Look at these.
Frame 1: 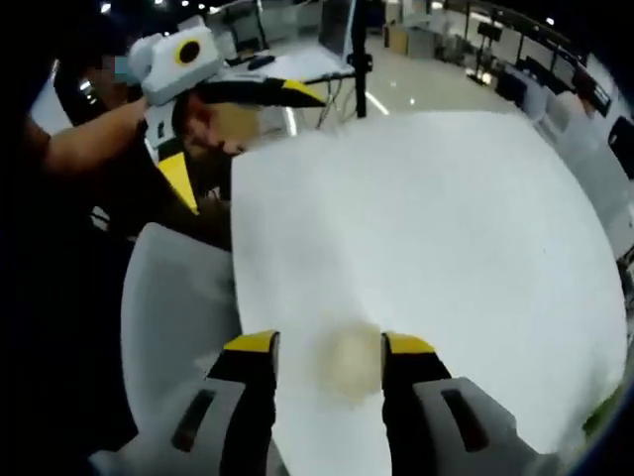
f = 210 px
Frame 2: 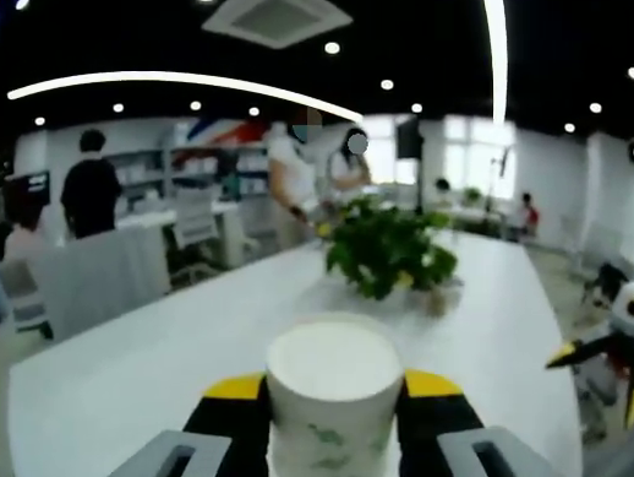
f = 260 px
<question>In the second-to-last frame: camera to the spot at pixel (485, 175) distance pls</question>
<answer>36.3 centimeters</answer>
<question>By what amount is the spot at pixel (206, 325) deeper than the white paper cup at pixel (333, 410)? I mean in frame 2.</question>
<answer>56.5 centimeters</answer>
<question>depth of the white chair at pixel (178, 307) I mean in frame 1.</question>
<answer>23.2 centimeters</answer>
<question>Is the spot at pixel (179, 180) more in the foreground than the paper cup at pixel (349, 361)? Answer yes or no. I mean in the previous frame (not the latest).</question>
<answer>Yes</answer>
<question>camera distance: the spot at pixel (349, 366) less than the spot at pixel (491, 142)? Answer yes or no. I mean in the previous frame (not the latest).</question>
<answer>Yes</answer>
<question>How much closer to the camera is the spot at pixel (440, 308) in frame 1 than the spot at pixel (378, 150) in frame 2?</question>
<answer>547.2 centimeters</answer>
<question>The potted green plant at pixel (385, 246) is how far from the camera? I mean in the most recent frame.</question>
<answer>58.4 centimeters</answer>
